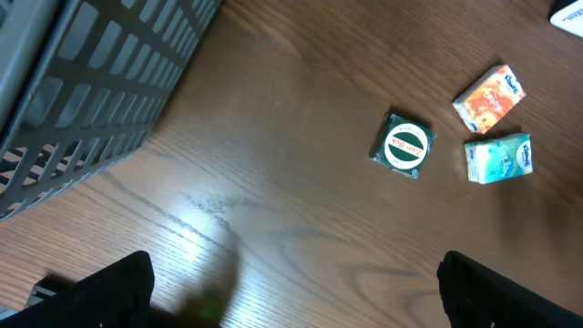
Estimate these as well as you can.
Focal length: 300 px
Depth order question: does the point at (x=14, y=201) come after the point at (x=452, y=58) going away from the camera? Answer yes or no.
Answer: no
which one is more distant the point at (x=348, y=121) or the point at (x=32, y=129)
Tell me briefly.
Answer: Looks like the point at (x=348, y=121).
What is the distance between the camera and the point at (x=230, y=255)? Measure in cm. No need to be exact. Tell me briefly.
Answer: Somewhere near 39 centimetres.
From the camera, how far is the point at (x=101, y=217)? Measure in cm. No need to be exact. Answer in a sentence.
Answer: That's 37 centimetres.
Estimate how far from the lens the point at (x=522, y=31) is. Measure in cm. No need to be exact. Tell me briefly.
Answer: 38 centimetres, roughly.
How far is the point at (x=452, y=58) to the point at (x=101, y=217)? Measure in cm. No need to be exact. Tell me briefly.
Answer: Best guess: 49 centimetres.
